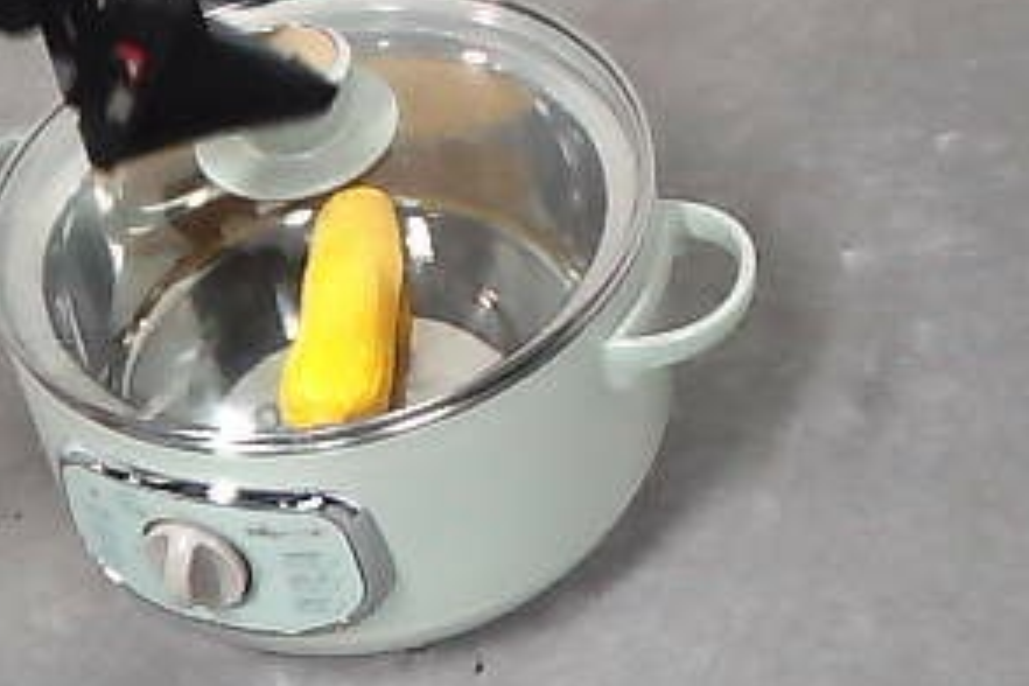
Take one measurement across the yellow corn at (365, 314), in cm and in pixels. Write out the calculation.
Physical size: about 4.4 cm
Edge pixels: (302, 300), (408, 324)
Size in pixels = sqrt((408 - 302)^2 + (324 - 300)^2) = 109 px
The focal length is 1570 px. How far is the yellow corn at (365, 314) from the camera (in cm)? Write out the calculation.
Distance = focal length * physical size / size in pixels = 1570 * 4.4 / 109 = 63.4 cm
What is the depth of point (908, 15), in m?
0.75
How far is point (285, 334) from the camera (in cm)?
66.7
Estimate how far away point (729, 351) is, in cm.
65.3
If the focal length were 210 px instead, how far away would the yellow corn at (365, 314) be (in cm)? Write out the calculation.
Distance = focal length * physical size / size in pixels = 210 * 4.4 / 109 = 8.5 cm
